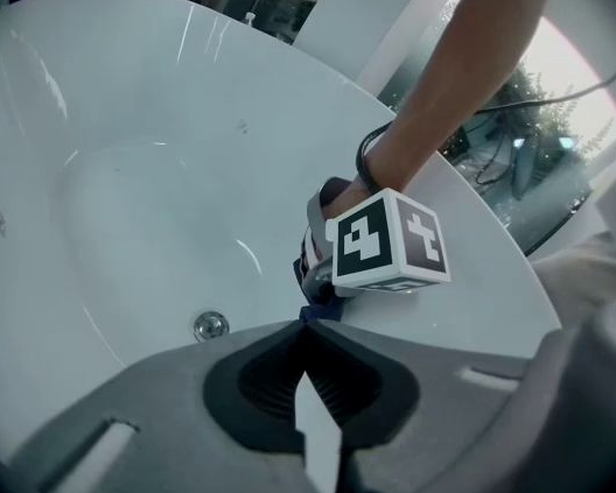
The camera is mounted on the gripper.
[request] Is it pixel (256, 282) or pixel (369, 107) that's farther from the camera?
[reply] Pixel (256, 282).
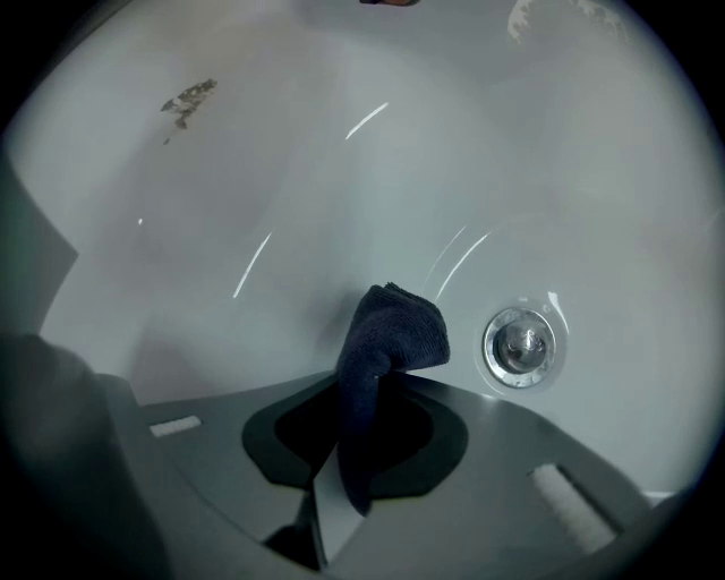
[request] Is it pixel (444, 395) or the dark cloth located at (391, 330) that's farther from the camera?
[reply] The dark cloth located at (391, 330).
